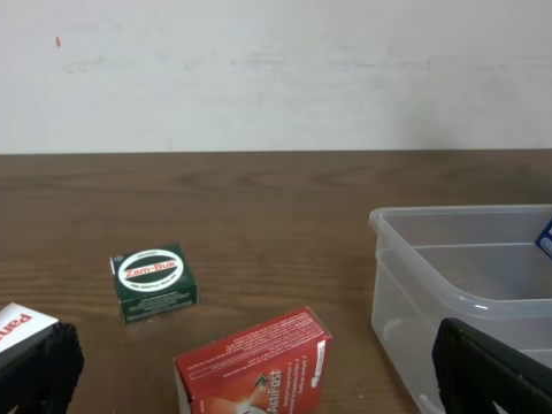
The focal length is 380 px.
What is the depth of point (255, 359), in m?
0.200
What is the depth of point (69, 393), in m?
0.091
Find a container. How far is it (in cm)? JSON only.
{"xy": [465, 269], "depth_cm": 29.3}
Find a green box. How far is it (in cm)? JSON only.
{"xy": [155, 282], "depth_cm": 31.3}
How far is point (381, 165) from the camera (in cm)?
59.0
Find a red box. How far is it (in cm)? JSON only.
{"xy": [252, 374], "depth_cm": 19.5}
